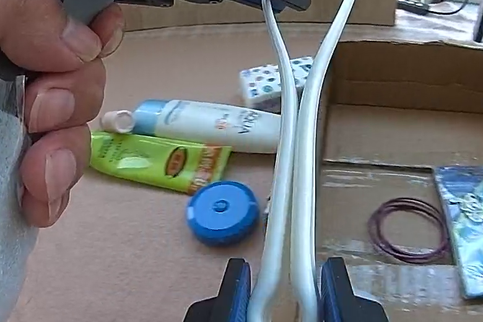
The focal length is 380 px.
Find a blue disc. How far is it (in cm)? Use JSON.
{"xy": [221, 212], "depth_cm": 25.5}
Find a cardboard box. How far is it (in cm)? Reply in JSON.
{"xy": [404, 108], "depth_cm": 33.1}
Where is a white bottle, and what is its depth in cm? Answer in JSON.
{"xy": [221, 125], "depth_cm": 30.5}
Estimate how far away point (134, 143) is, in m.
0.314
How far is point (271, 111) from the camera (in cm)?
34.1
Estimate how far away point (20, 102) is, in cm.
8.8
